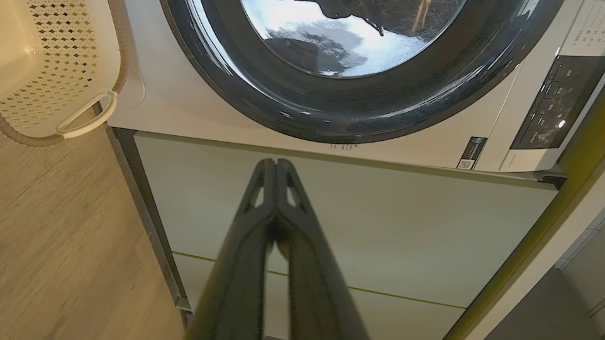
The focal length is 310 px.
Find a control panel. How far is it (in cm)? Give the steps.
Location: (560, 100)
Endpoints: (537, 148), (584, 57)
Size in pixels = √((584 − 537)² + (148 − 57)²) = 102 px
Real size ≈ 14.4 cm
Depth = focal length × real size / size in pixels = 310 × 14.4 / 102 = 43.8 cm
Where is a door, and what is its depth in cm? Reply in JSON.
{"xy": [227, 63], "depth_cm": 45.1}
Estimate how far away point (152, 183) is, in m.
0.71
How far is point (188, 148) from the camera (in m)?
0.62
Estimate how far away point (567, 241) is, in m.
0.52
